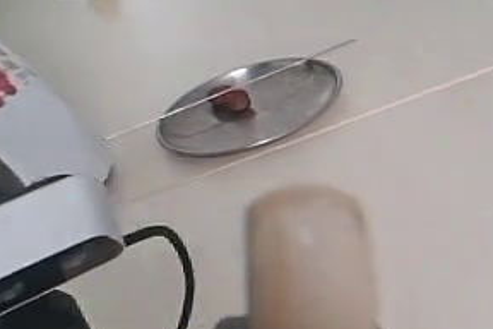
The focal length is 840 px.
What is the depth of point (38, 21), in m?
1.40
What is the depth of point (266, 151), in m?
0.79
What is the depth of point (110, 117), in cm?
96.6
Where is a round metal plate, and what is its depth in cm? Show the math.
Position in the image: (291, 98)
Endpoints: (157, 137), (341, 76)
Span in the image = √((341 − 157)² + (137 − 76)²) = 194 px
Physical span ≈ 20.0 cm
Distance = focal length × physical span / span in the image = 840 × 20.0 / 194 = 86.6 cm
